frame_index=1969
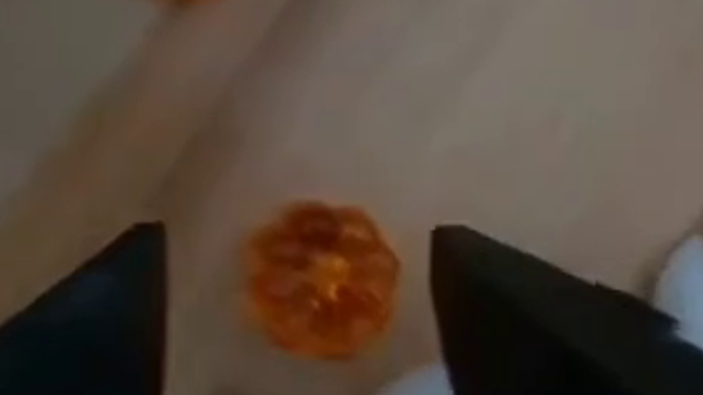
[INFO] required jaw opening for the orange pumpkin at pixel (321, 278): 1 inch
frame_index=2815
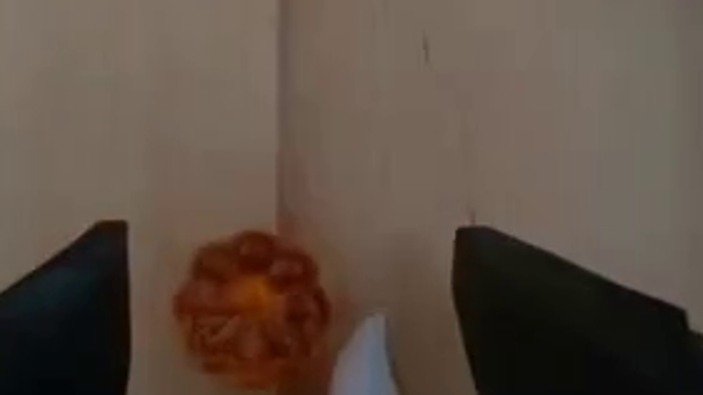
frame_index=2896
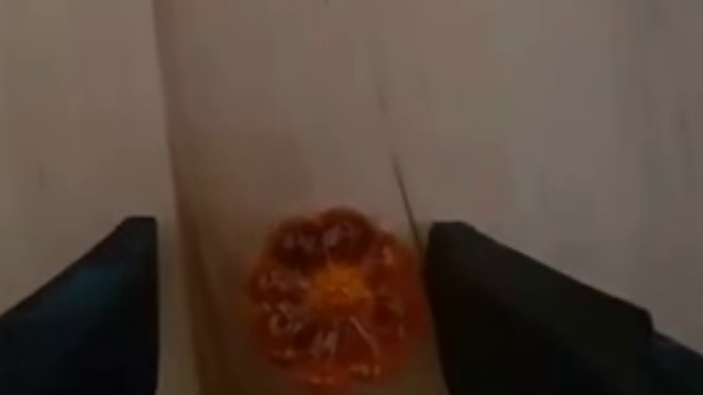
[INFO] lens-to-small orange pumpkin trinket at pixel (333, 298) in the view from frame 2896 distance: 4 inches
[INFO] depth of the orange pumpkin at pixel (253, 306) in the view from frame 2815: 5 inches
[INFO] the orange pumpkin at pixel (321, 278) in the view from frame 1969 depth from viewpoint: 5 inches
